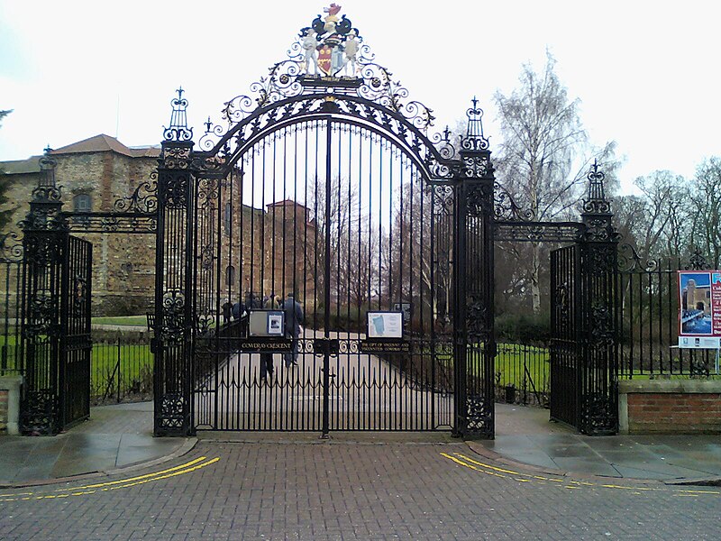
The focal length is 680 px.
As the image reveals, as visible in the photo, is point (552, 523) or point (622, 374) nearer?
point (552, 523)

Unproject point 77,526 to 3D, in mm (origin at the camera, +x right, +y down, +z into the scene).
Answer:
(-2505, 2265, 6055)

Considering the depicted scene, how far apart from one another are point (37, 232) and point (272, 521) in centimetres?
614

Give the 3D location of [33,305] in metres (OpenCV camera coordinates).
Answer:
(-4.75, 0.50, 9.94)

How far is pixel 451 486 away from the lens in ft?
25.1

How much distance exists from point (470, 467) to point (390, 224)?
3.55 meters

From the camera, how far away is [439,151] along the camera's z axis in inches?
411

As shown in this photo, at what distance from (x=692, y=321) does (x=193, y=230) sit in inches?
302

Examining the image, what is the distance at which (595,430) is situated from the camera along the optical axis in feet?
33.6

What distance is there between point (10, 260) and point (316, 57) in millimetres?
5447

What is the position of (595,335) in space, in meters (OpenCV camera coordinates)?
(3.52, 0.98, 10.23)

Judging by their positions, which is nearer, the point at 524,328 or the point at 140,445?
the point at 140,445

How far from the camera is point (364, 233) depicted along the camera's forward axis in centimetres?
1407

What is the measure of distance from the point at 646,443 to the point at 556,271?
3029mm

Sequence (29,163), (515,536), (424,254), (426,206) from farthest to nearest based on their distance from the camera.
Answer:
(29,163)
(424,254)
(426,206)
(515,536)

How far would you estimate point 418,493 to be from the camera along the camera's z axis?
7332 millimetres

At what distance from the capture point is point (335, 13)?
34.3 feet

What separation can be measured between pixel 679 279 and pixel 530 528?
233 inches

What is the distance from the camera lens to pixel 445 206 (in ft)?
34.2

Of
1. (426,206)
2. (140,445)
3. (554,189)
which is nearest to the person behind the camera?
(140,445)

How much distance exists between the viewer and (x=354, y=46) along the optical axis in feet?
34.0

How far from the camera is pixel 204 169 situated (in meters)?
10.3
